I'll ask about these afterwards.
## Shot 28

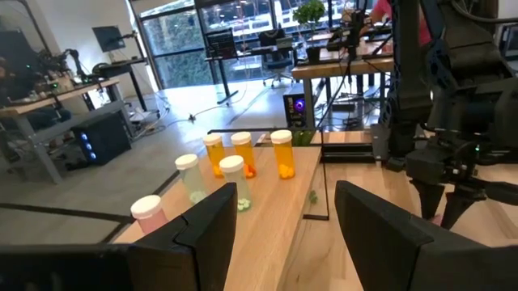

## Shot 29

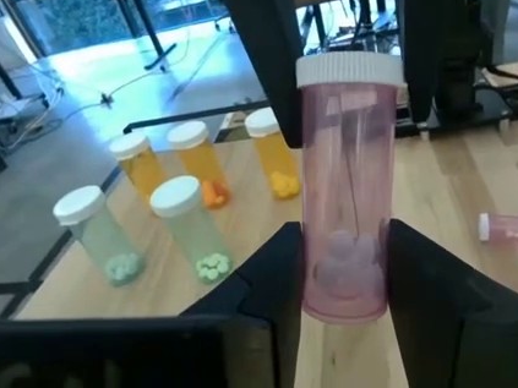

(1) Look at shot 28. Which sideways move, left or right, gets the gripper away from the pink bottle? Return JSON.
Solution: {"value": "right"}
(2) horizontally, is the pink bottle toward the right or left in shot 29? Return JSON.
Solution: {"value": "right"}
